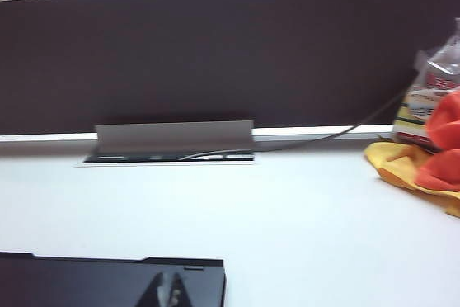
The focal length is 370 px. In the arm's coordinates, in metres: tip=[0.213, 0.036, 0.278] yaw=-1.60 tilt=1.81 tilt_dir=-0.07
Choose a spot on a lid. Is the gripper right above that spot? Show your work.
Lid: pixel (56, 290)
Going straight down, the gripper lands: below the image
Offset right in the image ≈ -0.190 m
Offset up in the image ≈ 0.274 m
Image right, in the arm's axes = (cos(yaw), sin(yaw)) = (cos(-1.60), sin(-1.60)) = (-0.029, -1.000)
Image up, in the arm's axes = (-sin(yaw), cos(yaw)) = (1.000, -0.029)
Move = offset right · image right + offset up · image up = -0.190 · (-0.029, -1.000) + 0.274 · (1.000, -0.029) = (0.280, 0.182) m
Target = tip + move = (0.213, 0.036) + (0.280, 0.182) = (0.493, 0.218) m
Length of the move = √(0.280² + 0.182²) = 0.334 m
Lined up (within 0.02 m)? 0.334 ≥ 0.02, so no
